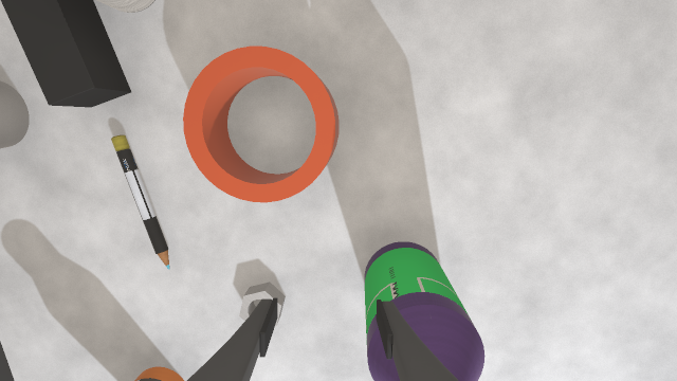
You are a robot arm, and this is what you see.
In this image, the depth of the bottle @ (422, 309) is roughly 0.196 m.
The distance from the camera to the pen @ (141, 197) is 0.295 m.
Comparing point (91, 174) and the block @ (68, 51), the more distant object is point (91, 174).
The camera is separated from the nut @ (260, 293) by 0.298 m.
Point (449, 300) has a depth from the camera of 0.210 m.
